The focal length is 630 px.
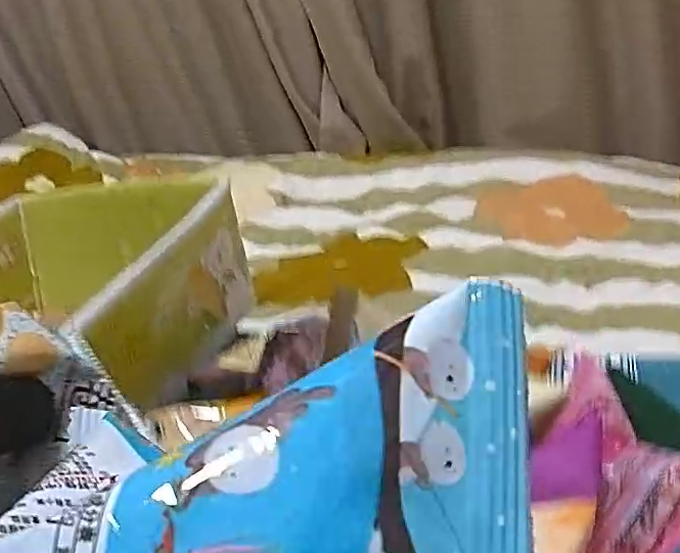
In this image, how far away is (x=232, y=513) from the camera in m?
0.077

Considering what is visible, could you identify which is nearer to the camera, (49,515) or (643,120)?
(49,515)

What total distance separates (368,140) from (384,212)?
1.398ft

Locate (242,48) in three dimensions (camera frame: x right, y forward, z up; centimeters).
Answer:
(-22.9, 155.6, 60.2)

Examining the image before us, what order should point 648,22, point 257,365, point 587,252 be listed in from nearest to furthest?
point 257,365
point 587,252
point 648,22

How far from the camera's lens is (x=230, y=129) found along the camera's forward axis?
5.513 feet

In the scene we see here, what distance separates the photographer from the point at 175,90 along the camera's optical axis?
5.419 ft

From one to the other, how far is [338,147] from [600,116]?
681mm

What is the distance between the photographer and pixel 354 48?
146.9 cm

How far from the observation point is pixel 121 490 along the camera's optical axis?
0.082 m

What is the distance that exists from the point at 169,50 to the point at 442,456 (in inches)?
67.23

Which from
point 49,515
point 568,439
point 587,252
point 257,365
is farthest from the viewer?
point 587,252

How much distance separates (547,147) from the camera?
58.90 inches

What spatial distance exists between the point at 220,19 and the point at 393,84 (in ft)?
1.536

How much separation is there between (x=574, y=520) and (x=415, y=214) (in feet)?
3.309

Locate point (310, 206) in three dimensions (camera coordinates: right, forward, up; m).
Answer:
(-0.060, 1.331, 0.148)

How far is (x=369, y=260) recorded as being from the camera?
3.504ft

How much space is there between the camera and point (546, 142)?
1492mm

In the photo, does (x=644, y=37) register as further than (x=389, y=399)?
Yes

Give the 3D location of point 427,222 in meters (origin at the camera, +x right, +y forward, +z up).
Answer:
(0.165, 1.169, 0.103)

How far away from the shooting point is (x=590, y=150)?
147.2 centimetres

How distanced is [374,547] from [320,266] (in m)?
1.004

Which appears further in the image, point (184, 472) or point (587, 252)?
point (587, 252)
